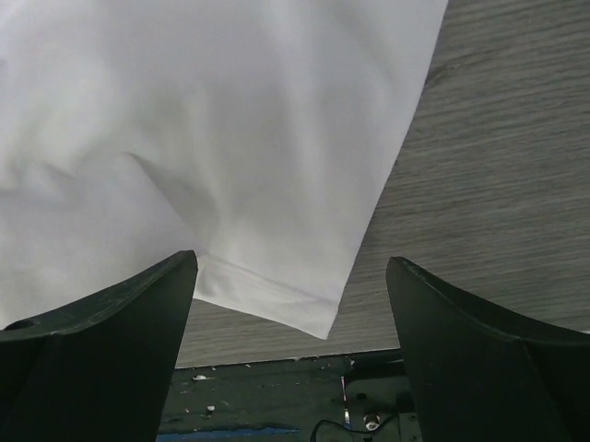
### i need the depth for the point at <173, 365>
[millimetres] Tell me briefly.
In this image, the depth of the point at <173, 365> is roughly 125 millimetres.

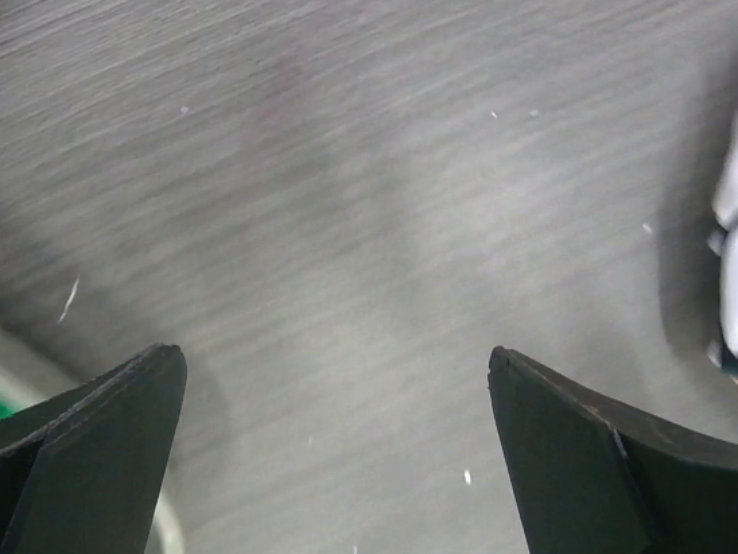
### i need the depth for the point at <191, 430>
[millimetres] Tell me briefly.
In this image, the depth of the point at <191, 430> is roughly 281 millimetres.

